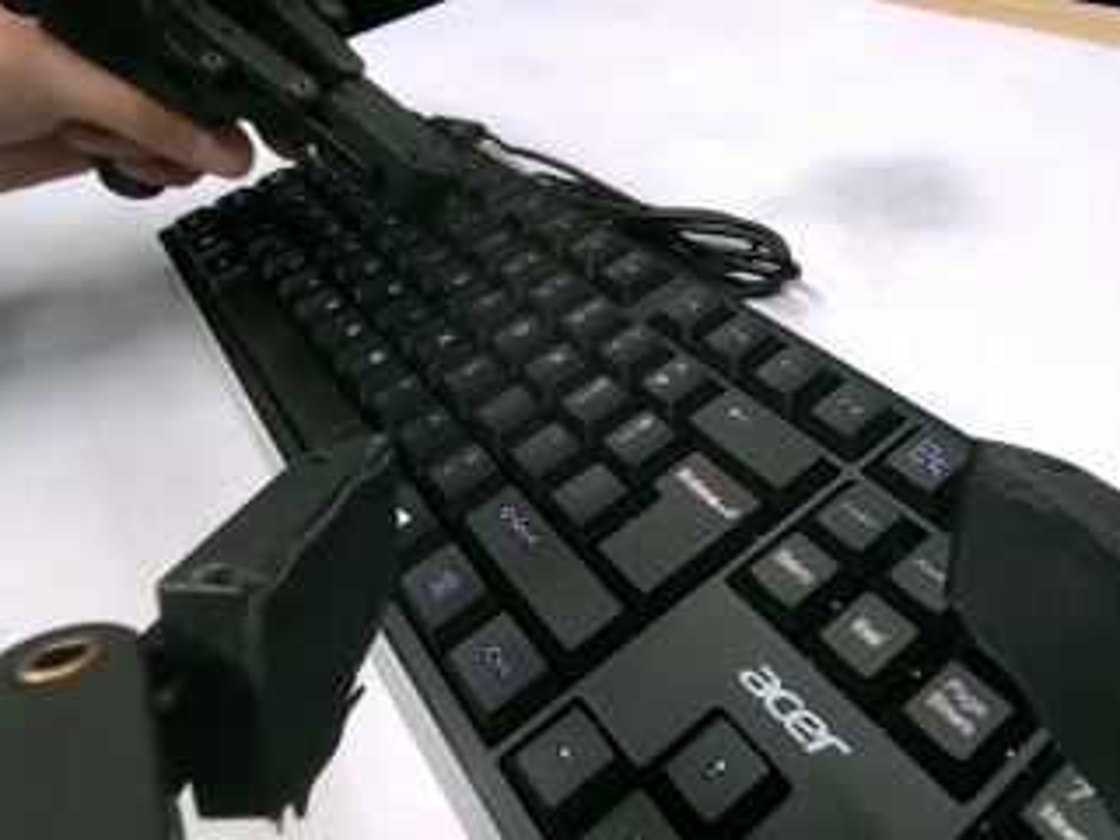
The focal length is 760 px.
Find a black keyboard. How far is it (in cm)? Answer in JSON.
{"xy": [698, 670], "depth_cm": 14.7}
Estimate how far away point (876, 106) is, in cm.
33.0
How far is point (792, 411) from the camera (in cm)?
18.5
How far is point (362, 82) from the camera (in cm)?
22.4
